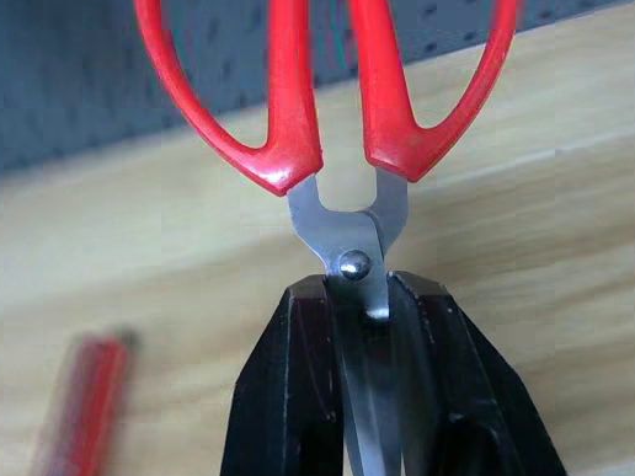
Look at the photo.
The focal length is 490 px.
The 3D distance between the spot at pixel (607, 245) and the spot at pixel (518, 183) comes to 0.048 metres.
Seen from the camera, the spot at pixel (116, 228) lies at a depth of 0.275 metres.
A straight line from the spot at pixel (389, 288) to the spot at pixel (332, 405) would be 0.038 metres long.
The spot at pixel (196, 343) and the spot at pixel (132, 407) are 0.038 metres apart.
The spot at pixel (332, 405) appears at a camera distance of 0.065 metres.
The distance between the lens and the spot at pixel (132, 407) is 0.210 metres.
